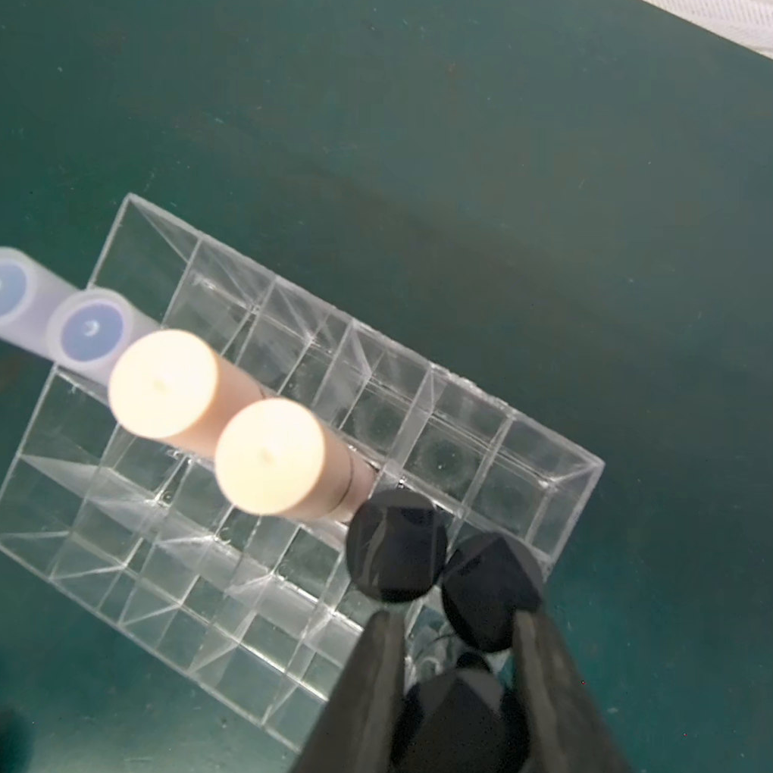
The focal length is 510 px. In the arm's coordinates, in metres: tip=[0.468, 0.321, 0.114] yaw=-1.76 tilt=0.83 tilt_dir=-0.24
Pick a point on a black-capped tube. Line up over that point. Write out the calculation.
Black-capped tube: at (458, 737)
Spot straight below the gripper: (437, 604)
Offset right in the image ≈ 0.000 m
Offset up in the image ≈ -0.007 m
Image right, in the arm's axes = (cos(yaw), sin(yaw)) = (cos(-1.76), sin(-1.76)) = (-0.188, -0.982)
Image up, in the arm's axes = (-sin(yaw), cos(yaw)) = (0.982, -0.188)
Move = offset right × image right + offset up × image up = 0.000 × (-0.188, -0.982) + (-0.007) × (0.982, -0.188) = (-0.007, 0.001) m
New position = tip + move = (0.468, 0.321) + (-0.007, 0.001) = (0.461, 0.322) m
Length of the move = √((-0.007)² + 0.001²) = 0.007 m
Lined up before the move (within 0.02 m)? 0.007 < 0.02, so yes
